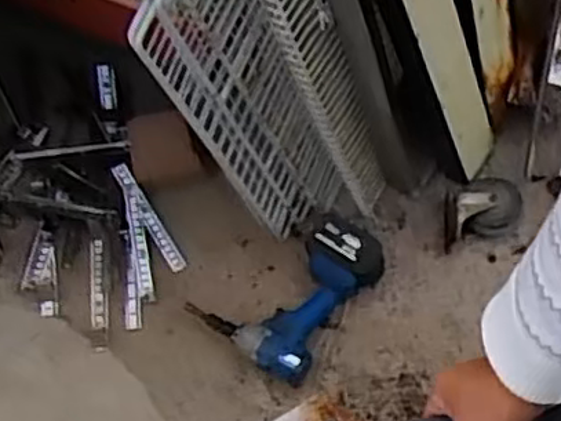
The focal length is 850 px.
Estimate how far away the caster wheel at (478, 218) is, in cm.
135.4
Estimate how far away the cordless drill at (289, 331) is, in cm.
131.3
